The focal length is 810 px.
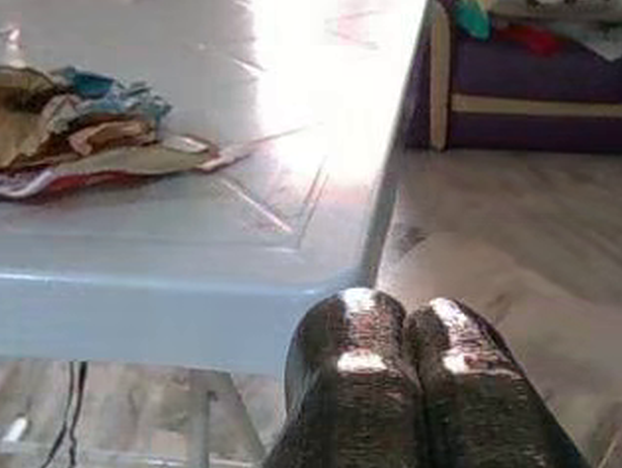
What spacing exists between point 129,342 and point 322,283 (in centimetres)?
7.8

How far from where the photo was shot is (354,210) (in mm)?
355

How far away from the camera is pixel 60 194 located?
1.237ft

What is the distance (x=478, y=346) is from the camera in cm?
8.1

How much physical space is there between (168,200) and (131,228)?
0.098ft

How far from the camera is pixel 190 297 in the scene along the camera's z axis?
299 millimetres

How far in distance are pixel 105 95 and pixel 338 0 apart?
1.461ft

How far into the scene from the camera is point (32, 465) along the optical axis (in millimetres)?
1232

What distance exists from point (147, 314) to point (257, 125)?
0.192 meters

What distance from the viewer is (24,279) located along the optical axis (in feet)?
1.016

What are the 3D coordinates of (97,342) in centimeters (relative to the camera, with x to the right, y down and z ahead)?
(-8.1, 4.2, 31.0)

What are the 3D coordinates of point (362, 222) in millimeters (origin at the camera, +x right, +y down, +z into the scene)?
(22, -5, 343)

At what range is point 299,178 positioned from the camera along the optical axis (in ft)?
1.272

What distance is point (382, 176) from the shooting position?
1.275 feet

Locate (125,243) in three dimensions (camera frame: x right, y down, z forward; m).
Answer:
(-0.076, 0.004, 0.332)

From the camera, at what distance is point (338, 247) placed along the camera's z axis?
0.322 m
